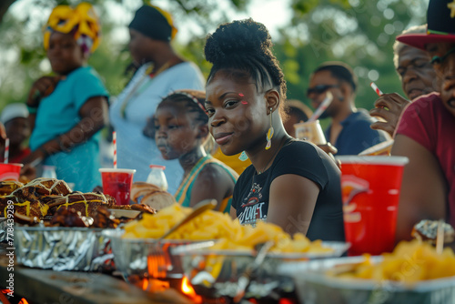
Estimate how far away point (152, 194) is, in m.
3.516
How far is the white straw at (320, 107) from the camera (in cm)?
514.5
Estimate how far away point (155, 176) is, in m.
3.752
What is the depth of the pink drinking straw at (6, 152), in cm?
416.8
